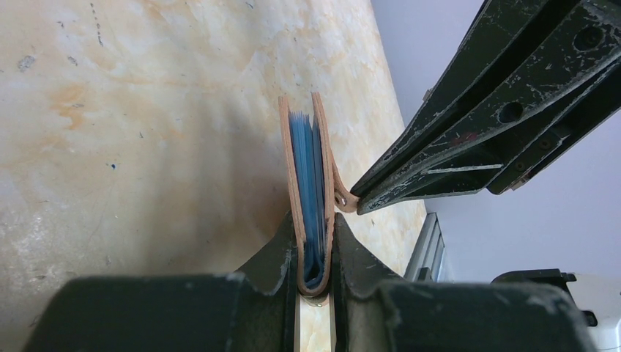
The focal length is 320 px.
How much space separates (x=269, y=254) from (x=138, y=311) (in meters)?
0.061

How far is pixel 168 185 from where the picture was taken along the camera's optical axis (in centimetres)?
12.3

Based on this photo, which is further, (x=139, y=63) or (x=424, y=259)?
(x=424, y=259)

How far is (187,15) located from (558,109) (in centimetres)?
17.3

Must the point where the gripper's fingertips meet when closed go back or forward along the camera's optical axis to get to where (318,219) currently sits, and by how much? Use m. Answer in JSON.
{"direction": "back", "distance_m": 0.043}

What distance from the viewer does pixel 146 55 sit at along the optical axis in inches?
4.99

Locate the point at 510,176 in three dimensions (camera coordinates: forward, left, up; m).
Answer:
(0.168, -0.104, 0.000)

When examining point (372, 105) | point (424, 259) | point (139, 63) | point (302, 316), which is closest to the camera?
point (139, 63)

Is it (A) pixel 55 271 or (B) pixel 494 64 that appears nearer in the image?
(A) pixel 55 271

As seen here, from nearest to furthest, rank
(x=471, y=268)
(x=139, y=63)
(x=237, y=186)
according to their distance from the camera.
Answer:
(x=139, y=63), (x=237, y=186), (x=471, y=268)

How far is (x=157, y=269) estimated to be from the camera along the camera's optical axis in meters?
0.112

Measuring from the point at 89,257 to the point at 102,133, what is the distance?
0.134ft

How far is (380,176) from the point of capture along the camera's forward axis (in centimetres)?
15.5

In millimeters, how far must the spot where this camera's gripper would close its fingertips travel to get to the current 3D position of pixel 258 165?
48

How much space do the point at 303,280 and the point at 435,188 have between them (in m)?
0.107

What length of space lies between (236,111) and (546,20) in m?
0.142

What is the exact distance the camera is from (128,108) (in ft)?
0.378

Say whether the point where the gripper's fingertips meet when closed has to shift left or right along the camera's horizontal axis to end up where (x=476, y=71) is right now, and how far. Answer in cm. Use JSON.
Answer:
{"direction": "right", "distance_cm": 6.9}

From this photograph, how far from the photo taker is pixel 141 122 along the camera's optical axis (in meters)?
0.119

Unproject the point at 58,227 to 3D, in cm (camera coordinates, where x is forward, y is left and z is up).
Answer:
(8.9, 7.3, -1.5)

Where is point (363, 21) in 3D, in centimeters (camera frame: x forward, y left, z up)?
(46.2, -7.0, 22.6)

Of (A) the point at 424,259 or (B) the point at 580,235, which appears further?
(B) the point at 580,235

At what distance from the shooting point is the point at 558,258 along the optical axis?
22.06 inches

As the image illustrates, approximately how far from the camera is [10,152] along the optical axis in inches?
3.29

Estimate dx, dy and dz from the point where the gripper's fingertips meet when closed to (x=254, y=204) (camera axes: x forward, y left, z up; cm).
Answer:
(1.6, 3.2, 0.5)

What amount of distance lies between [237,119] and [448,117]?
0.105 metres

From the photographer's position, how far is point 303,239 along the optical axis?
0.332ft
